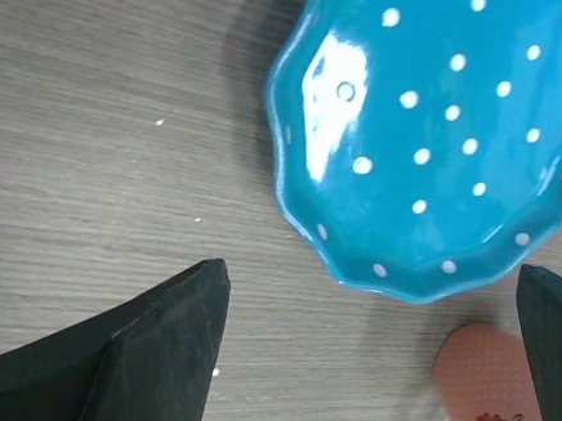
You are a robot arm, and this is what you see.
Along the viewing direction, how far away is the blue dotted plate at (451, 102)? Answer in a sentence.
Answer: The camera is separated from the blue dotted plate at (451, 102) by 25.4 cm.
please estimate depth for the spot at pixel (352, 191)
Answer in a sentence.
Answer: Measured from the camera, the spot at pixel (352, 191) is 25.8 cm away.
The blue dotted plate at (451, 102) to the bench at (29, 88), how far? Answer in a sentence.
Answer: A straight line from the blue dotted plate at (451, 102) to the bench at (29, 88) would be 17.3 cm long.
I'd like the distance from the camera to the spot at pixel (193, 290). Answer in a sentence.
Answer: In this image, the depth of the spot at pixel (193, 290) is roughly 12.8 cm.
The bench at (29, 88) — depth? Answer in a sentence.
Answer: The bench at (29, 88) is at a depth of 21.1 cm.
